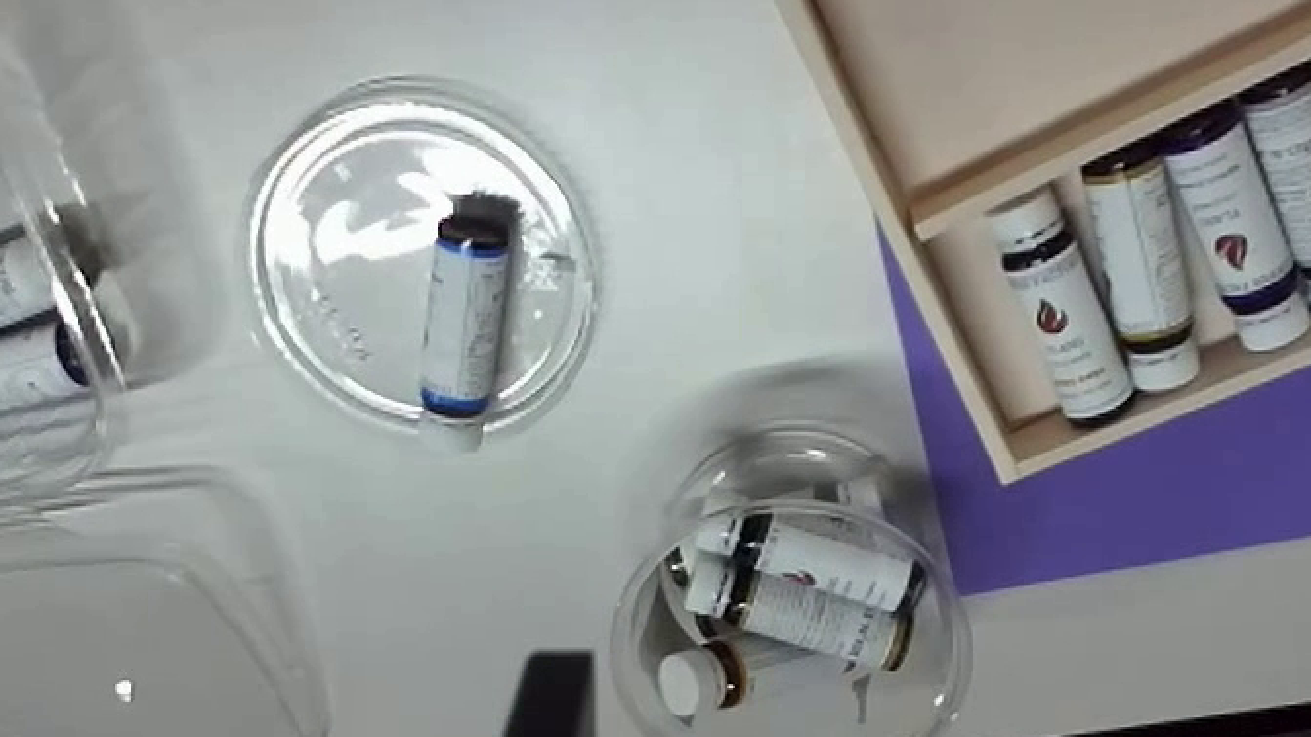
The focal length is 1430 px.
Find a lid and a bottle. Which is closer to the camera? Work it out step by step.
Lid: pixel (63, 653), depth ≈ 57.7 cm
Bottle: pixel (1036, 243), depth ≈ 44.8 cm
Compare the depths: 44.8 < 57.7
Closer to the camera: bottle
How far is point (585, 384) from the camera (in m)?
0.51
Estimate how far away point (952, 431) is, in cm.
50.5
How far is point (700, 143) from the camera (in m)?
0.46
